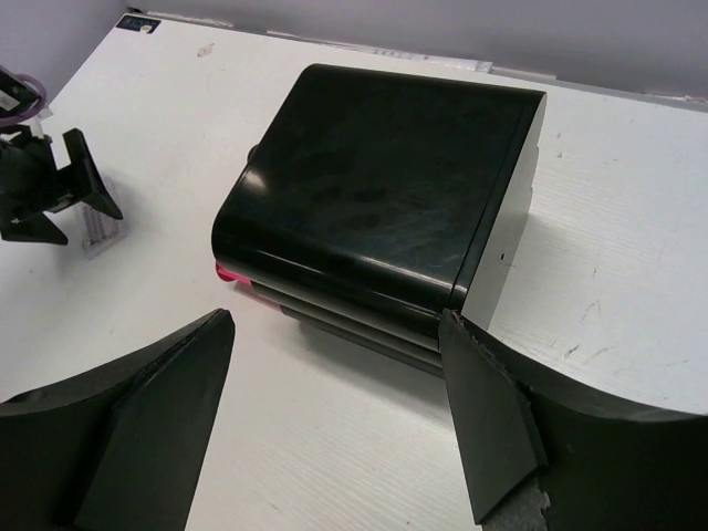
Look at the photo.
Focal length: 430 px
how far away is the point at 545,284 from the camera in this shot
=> about 410 mm
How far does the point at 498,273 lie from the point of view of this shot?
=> about 342 mm
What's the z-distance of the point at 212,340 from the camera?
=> about 128 mm
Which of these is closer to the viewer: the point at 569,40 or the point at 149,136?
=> the point at 569,40
